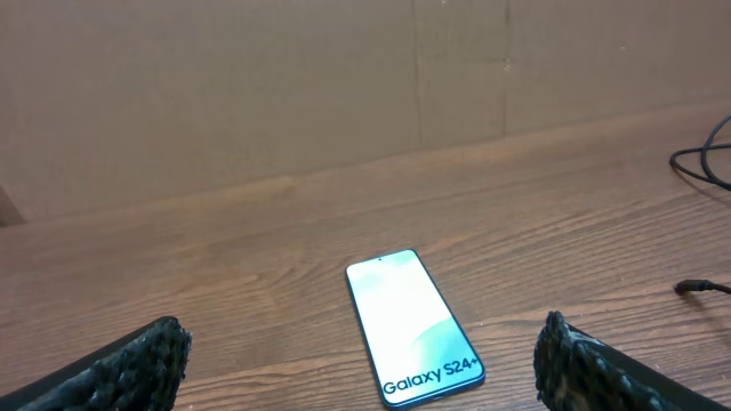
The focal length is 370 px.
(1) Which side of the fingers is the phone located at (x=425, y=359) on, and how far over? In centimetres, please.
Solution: 4.5 cm right
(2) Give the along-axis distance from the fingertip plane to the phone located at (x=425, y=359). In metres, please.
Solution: Roughly 0.127 m
